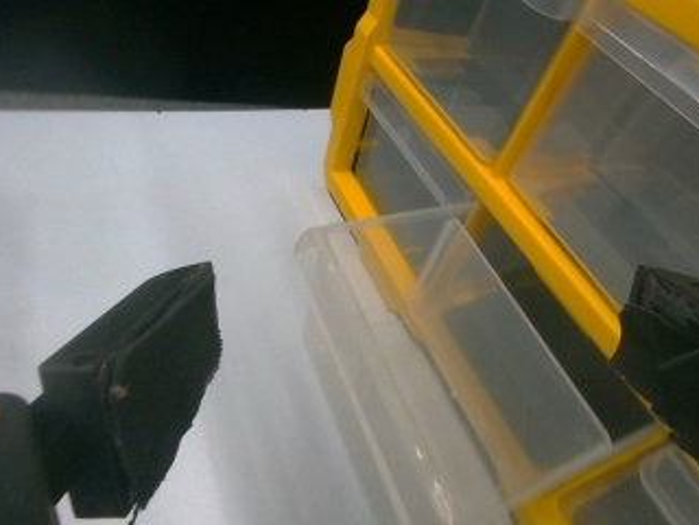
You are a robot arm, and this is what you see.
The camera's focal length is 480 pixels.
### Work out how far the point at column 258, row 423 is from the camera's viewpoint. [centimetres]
It's 24 cm away.

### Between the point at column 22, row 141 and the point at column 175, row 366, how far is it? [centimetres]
About 34 cm apart.

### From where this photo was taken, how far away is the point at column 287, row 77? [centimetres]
That's 44 cm.

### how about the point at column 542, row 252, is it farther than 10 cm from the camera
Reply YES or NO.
YES.

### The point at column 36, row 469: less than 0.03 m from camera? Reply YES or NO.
NO.

